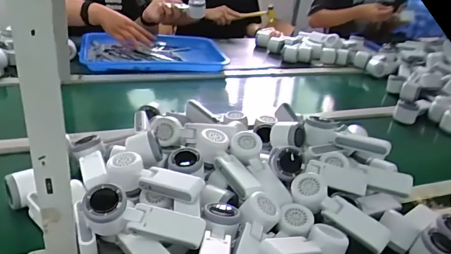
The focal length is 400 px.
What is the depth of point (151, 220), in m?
0.525
